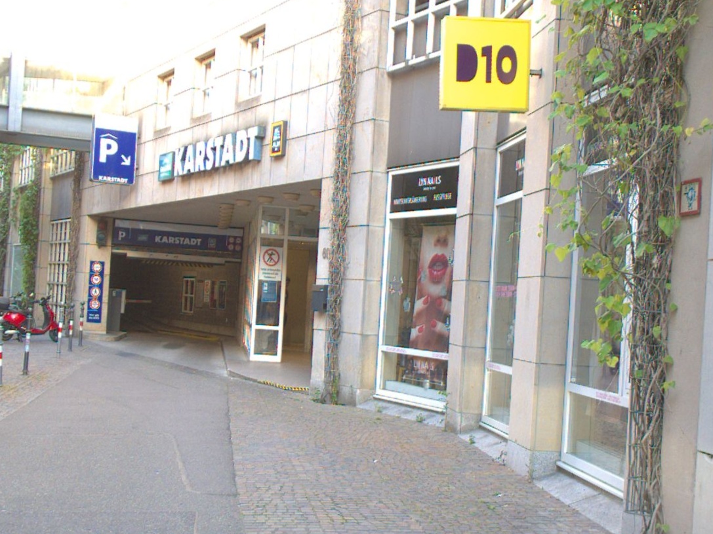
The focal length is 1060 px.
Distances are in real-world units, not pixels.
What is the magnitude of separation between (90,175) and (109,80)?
414 cm

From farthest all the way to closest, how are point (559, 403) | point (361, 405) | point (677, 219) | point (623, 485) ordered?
point (361, 405) → point (559, 403) → point (623, 485) → point (677, 219)

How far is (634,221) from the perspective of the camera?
666 centimetres

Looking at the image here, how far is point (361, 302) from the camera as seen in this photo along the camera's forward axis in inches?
597

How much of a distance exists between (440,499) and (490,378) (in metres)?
4.30

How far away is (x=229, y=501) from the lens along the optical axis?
775cm

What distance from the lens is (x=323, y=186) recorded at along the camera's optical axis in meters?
16.4

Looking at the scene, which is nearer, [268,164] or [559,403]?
[559,403]

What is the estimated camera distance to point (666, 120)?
6.81m

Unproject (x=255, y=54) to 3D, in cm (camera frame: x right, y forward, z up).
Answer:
(-189, 1992, 381)

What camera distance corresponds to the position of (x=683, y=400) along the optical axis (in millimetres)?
6349

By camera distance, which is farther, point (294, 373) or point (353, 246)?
point (294, 373)

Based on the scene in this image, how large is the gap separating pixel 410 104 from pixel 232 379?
617 centimetres

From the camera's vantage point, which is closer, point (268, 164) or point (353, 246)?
point (353, 246)

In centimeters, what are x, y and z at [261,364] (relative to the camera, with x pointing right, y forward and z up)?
(-185, 2055, -182)

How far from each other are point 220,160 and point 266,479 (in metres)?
11.8

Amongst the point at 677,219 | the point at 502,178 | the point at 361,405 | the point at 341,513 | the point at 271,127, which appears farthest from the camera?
the point at 271,127

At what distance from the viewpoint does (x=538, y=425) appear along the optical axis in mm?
9458

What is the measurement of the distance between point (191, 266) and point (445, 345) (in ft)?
56.6

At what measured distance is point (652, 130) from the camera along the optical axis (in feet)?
21.2

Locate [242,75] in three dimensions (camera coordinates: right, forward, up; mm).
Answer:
(-2151, 19922, 3442)

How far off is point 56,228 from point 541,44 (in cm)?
2581

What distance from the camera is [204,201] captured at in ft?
72.4
